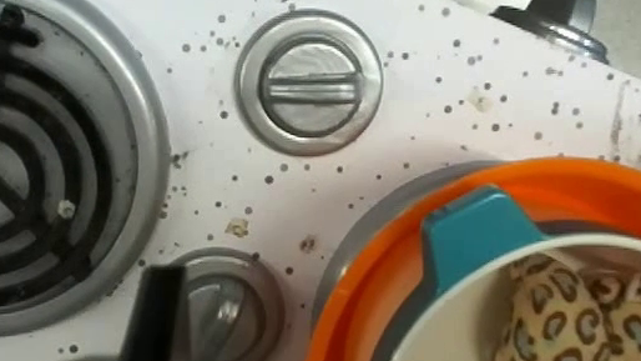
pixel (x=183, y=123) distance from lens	35 centimeters
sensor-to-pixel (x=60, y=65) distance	33 centimeters
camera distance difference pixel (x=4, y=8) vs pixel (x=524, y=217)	5 centimeters
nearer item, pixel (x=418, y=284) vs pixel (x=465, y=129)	pixel (x=418, y=284)
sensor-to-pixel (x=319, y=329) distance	30 centimeters
